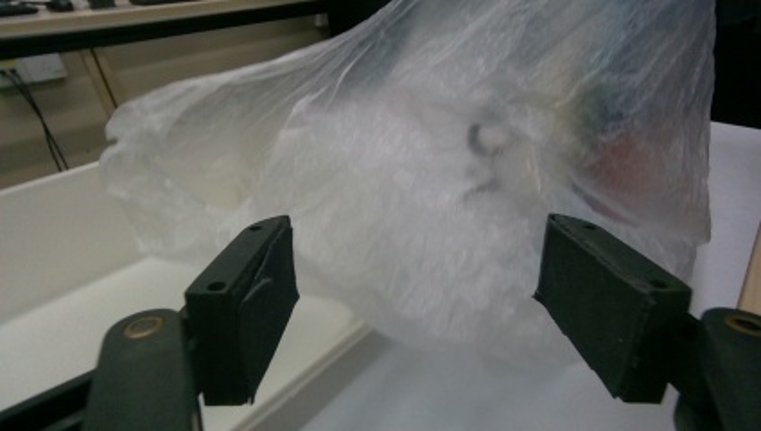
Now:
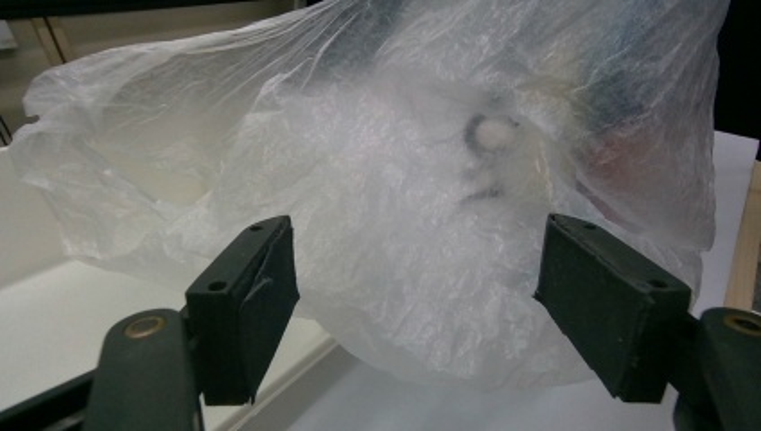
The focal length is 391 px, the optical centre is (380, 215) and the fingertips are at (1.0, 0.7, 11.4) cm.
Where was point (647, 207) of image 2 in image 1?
[635, 202]
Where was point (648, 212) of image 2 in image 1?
[638, 207]
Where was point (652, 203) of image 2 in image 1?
[640, 199]
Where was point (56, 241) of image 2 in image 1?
[131, 240]
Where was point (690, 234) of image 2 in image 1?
[683, 226]
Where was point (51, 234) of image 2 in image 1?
[127, 235]
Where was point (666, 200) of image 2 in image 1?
[654, 195]
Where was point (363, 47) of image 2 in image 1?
[378, 70]
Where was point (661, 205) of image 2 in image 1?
[649, 200]
